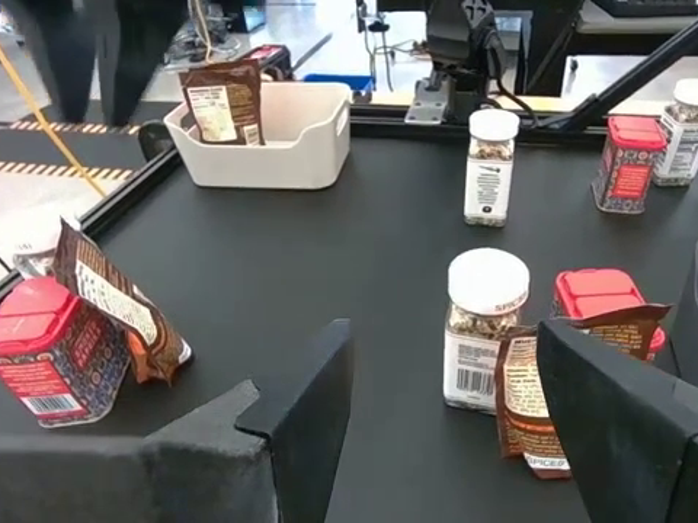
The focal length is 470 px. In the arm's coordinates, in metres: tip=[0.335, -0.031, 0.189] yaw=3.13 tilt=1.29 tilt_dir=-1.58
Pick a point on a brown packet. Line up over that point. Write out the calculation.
Brown packet: pixel (528, 414)
Where the gripper would land: below the picture
Gap right in the picture ≈ 0.058 m
Gap up in the picture ≈ 0.085 m
Picture right, in the arm's axes = (cos(yaw), sin(yaw)) = (cos(3.13), sin(3.13)) = (-1.000, 0.012)
Picture up, in the arm's axes = (-sin(yaw), cos(yaw)) = (-0.012, -1.000)
Move = gap right * picture right + gap up * picture up = 0.058 * (-1.000, 0.012) + 0.085 * (-0.012, -1.000) = (-0.059, -0.084) m
New position = tip + move = (0.335, -0.031) + (-0.059, -0.084) = (0.276, -0.115) m
Length of the move = sqrt((-0.059)^2 + (-0.084)^2) = 0.103 m
Lined up to begin with (within 0.02 m)? 0.103 >= 0.02, so no
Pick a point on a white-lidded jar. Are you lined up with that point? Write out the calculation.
White-lidded jar: pixel (486, 327)
Where the gripper would land: below the picture
Gap right in the picture ≈ 0.036 m
Gap up in the picture ≈ 0.115 m
Picture right, in the arm's axes = (cos(yaw), sin(yaw)) = (cos(3.13), sin(3.13)) = (-1.000, 0.012)
Picture up, in the arm's axes = (-sin(yaw), cos(yaw)) = (-0.012, -1.000)
Move = gap right * picture right + gap up * picture up = 0.036 * (-1.000, 0.012) + 0.115 * (-0.012, -1.000) = (-0.037, -0.115) m
New position = tip + move = (0.335, -0.031) + (-0.037, -0.115) = (0.298, -0.146) m
Length of the move = sqrt((-0.037)^2 + (-0.115)^2) = 0.121 m
Lined up (within 0.02 m)? 0.121 >= 0.02, so no
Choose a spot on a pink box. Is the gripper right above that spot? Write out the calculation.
Pink box: pixel (601, 297)
Where the gripper would land: below the picture
Gap right in the picture ≈ 0.107 m
Gap up in the picture ≈ 0.139 m
Picture right, in the arm's axes = (cos(yaw), sin(yaw)) = (cos(3.13), sin(3.13)) = (-1.000, 0.012)
Picture up, in the arm's axes = (-sin(yaw), cos(yaw)) = (-0.012, -1.000)
Move = gap right * picture right + gap up * picture up = 0.107 * (-1.000, 0.012) + 0.139 * (-0.012, -1.000) = (-0.109, -0.138) m
New position = tip + move = (0.335, -0.031) + (-0.109, -0.138) = (0.226, -0.169) m
Length of the move = sqrt((-0.109)^2 + (-0.138)^2) = 0.176 m
Lined up (within 0.02 m)? 0.176 >= 0.02, so no
